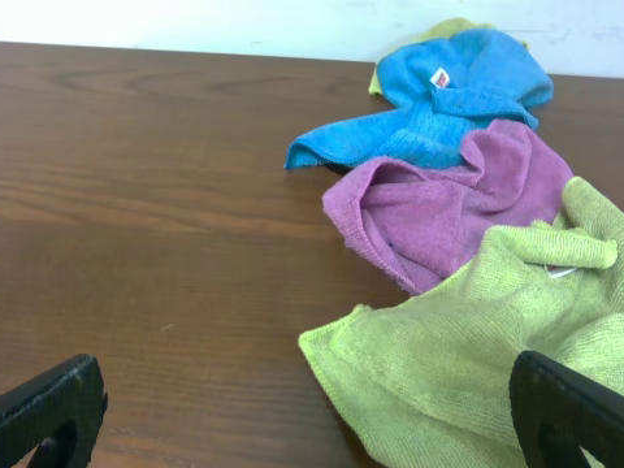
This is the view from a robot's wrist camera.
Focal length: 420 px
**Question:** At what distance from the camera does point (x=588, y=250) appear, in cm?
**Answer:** ~25.6cm

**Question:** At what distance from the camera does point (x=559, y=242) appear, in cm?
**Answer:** ~26.0cm

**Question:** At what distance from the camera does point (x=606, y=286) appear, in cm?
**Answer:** ~26.2cm

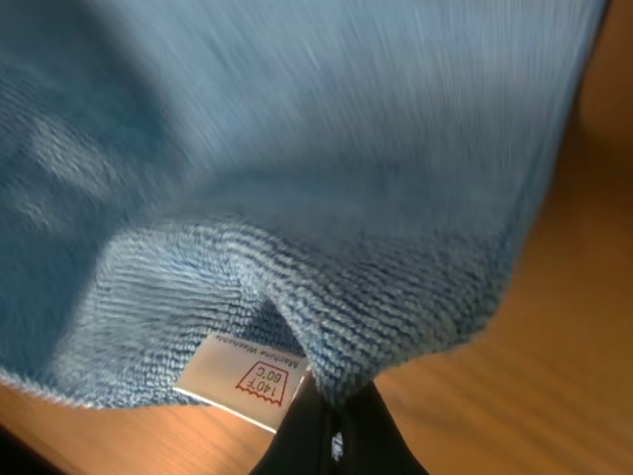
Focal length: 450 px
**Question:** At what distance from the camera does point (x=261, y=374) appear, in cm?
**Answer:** ~11.6cm

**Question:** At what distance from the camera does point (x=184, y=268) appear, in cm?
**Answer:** ~14.9cm

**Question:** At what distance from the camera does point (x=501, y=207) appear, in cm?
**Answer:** ~12.3cm

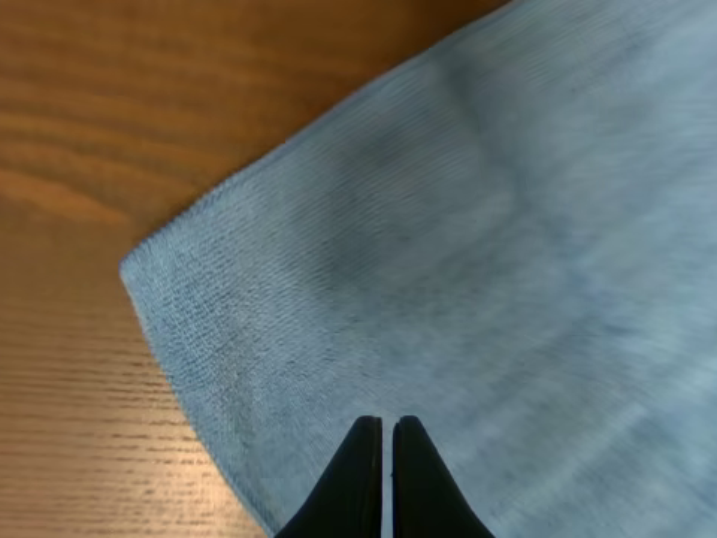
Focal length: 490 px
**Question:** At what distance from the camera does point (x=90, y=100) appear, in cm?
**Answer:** ~17.7cm

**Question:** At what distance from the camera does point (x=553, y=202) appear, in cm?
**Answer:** ~19.3cm

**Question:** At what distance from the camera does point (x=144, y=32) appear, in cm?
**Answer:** ~17.7cm

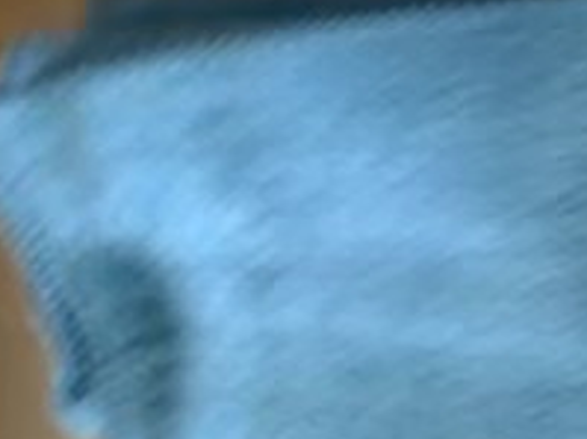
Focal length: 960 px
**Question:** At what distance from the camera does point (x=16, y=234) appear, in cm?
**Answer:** ~22.2cm

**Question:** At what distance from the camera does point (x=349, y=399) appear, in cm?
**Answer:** ~20.9cm

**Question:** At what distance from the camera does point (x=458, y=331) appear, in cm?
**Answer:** ~19.4cm

